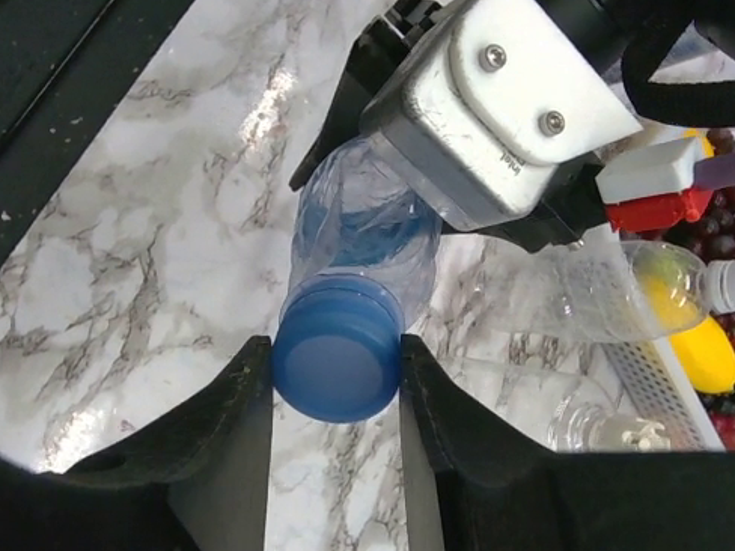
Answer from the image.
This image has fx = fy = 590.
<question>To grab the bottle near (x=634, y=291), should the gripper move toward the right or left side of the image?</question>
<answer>right</answer>
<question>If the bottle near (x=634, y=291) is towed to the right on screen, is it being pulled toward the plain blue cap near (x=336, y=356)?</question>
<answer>no</answer>
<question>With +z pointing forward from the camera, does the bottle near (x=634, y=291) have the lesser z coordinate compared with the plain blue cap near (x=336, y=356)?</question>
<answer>no</answer>
